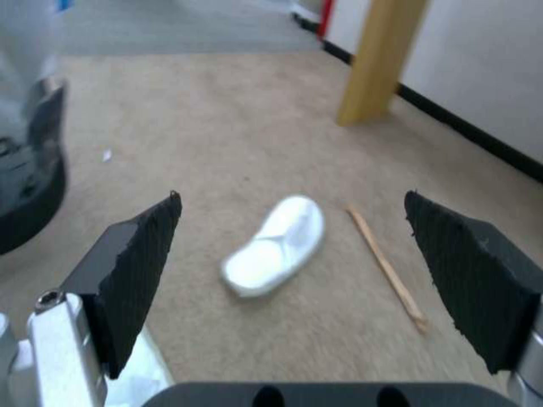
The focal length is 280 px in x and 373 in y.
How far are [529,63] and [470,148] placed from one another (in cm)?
29.1

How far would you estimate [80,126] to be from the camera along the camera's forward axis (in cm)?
62.6

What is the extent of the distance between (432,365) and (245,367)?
30.5 cm

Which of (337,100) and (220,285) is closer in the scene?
(220,285)

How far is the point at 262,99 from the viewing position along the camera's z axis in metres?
0.962

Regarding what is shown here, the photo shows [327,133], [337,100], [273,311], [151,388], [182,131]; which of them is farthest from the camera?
[337,100]

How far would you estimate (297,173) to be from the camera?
2.329ft

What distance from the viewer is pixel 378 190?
74.9 cm

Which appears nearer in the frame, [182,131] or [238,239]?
[238,239]

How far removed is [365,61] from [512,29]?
2.237ft

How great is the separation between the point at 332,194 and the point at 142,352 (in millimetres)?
493

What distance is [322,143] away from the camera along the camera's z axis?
2.796 ft

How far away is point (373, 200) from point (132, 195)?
0.562 m

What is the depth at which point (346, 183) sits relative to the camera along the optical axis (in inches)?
28.83

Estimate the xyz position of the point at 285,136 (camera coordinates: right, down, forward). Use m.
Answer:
(0.039, -0.150, 0.823)

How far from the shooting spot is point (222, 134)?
74.9 cm

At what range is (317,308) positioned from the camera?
0.459 metres

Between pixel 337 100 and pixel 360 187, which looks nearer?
pixel 360 187

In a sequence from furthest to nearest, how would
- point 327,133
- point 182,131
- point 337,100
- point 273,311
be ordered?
point 337,100
point 327,133
point 182,131
point 273,311

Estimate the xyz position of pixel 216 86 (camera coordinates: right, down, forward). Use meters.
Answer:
(-0.191, -0.301, 0.944)

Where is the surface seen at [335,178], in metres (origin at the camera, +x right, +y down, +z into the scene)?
(0.170, -0.050, 0.737)

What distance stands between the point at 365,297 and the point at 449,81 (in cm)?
110.4

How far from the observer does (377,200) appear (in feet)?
2.344
